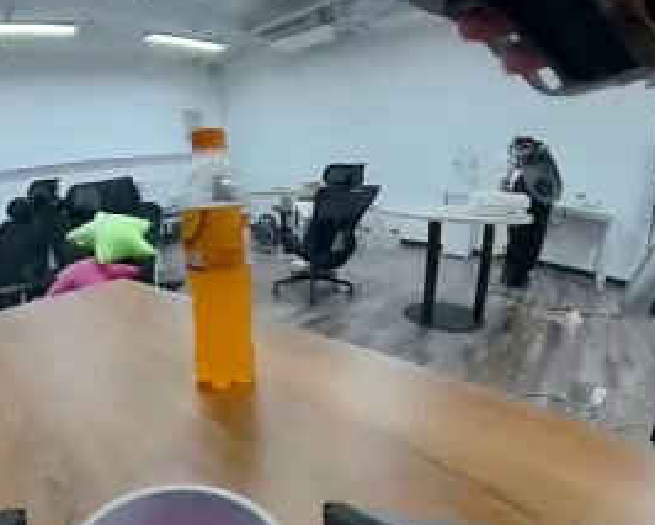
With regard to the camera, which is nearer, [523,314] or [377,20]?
[523,314]

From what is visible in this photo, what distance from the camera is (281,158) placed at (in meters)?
6.439

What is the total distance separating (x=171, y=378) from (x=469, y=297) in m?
3.425

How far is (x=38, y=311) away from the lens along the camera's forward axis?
542mm

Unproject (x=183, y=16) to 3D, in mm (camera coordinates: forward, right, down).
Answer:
(4786, -1766, -3660)

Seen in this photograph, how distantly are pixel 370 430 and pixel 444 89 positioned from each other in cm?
549.6

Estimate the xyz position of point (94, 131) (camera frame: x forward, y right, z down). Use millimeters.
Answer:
(5037, -3450, -2245)

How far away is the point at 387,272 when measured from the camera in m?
4.259

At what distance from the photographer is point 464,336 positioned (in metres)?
2.613

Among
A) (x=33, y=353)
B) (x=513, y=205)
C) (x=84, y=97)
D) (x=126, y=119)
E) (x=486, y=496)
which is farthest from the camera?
(x=126, y=119)

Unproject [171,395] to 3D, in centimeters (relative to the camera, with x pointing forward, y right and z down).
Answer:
(31.8, -14.5, 12.8)

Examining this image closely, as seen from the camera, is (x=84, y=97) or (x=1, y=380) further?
(x=84, y=97)

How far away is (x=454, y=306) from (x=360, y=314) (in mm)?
759

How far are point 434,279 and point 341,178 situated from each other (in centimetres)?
95.5

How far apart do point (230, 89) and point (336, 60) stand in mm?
2189

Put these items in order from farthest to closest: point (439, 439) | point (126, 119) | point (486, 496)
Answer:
1. point (126, 119)
2. point (439, 439)
3. point (486, 496)

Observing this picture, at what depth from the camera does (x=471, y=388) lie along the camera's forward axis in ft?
1.243

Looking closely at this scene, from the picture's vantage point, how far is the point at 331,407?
1.063 ft

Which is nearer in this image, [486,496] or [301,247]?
[486,496]

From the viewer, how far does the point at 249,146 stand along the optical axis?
6.704 meters

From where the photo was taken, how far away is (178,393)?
325mm

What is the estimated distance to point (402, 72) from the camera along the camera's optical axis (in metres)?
5.234

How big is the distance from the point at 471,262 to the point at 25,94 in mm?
6433
